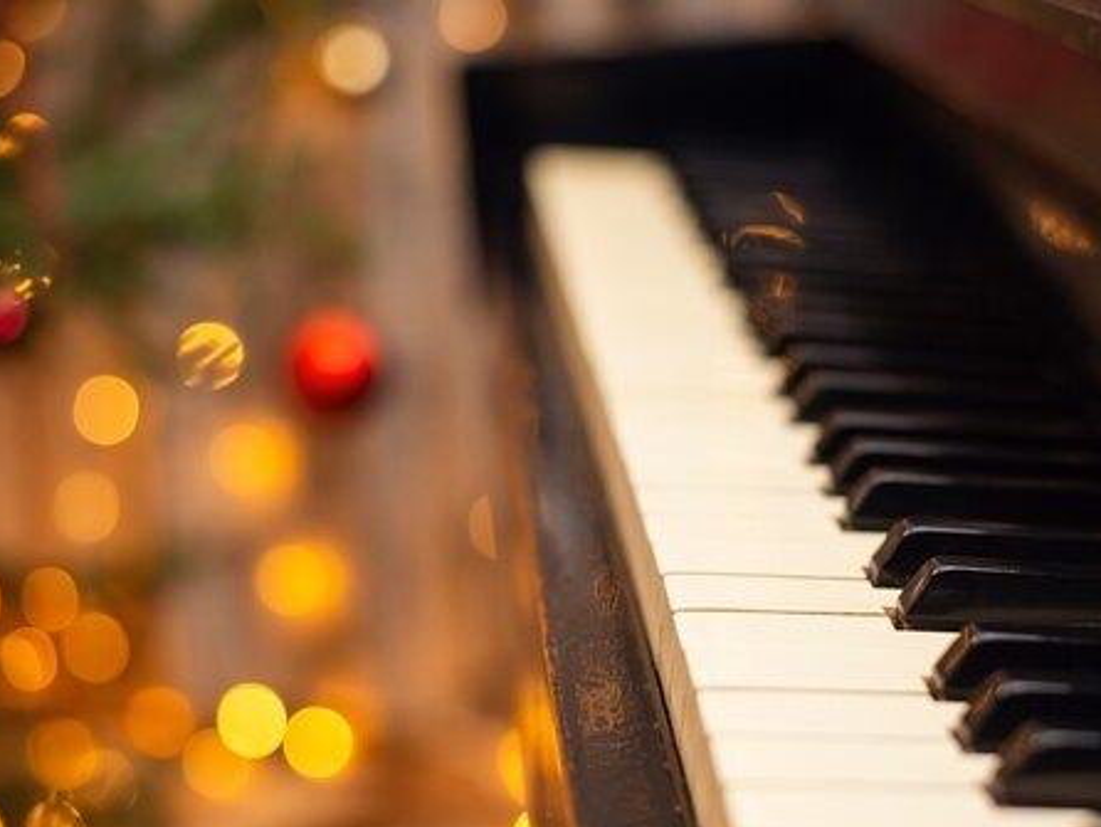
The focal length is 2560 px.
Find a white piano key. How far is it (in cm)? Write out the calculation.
Pixel: (845, 761)
Opposite edges: (712, 756), (993, 764)
Apparent size = sqrt((993 - 712)**2 + (764 - 756)**2) = 281 px
Actual size ~ 5.1 cm
Depth = focal length * actual size / apparent size = 2560 * 5.1 / 281 = 46.5 cm
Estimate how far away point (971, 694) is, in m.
0.486
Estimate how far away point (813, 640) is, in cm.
50.8
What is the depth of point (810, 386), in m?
0.637
